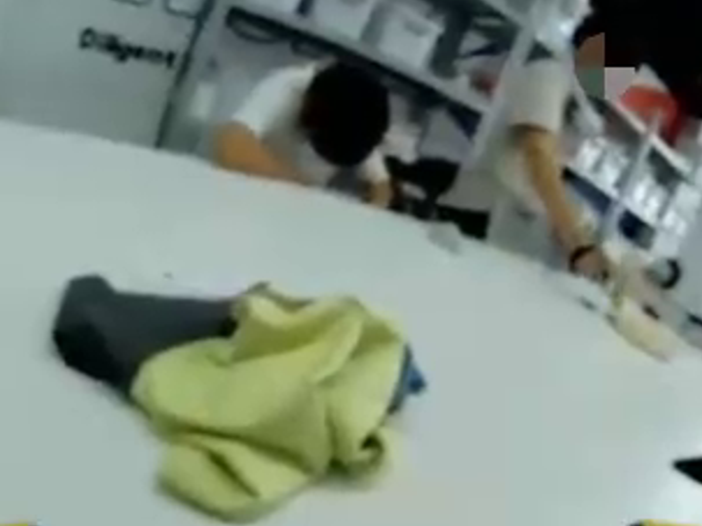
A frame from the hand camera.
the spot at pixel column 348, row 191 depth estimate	146 centimetres
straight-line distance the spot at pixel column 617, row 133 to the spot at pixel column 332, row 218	310 centimetres
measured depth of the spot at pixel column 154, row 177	76 centimetres
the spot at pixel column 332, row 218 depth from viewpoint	94 centimetres
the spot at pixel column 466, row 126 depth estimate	309 centimetres
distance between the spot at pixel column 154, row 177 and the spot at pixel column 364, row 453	63 centimetres
